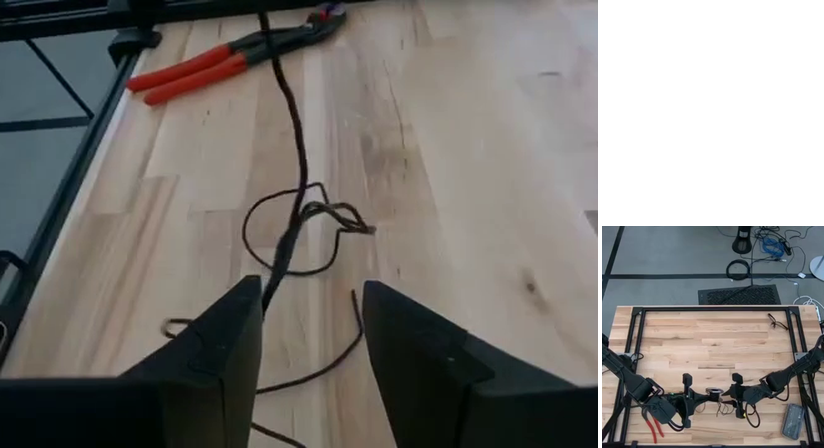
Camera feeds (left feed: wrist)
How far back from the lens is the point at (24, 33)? 19.4 inches, roughly.
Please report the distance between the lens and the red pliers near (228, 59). 15.7 inches.
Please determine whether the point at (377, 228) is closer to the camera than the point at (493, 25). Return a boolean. true
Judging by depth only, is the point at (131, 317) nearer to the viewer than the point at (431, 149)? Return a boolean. true
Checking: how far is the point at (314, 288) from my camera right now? Somewhere near 9.7 inches.
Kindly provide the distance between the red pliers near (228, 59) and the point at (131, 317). Estimated: 10.8 inches.
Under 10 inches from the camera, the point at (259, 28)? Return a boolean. false
